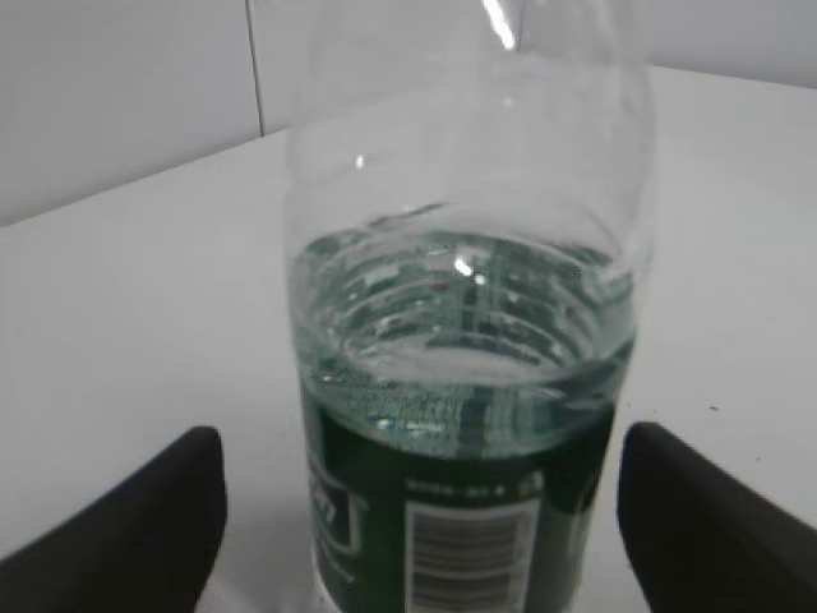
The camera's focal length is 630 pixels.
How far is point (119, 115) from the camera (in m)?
0.35
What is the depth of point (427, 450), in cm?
9.3
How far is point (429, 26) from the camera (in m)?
0.55
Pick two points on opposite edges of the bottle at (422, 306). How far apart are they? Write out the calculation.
Physical size ≈ 14.6 cm
Edge pixels: (290, 306), (636, 306)
Apparent size = 636 - 290 = 346 px
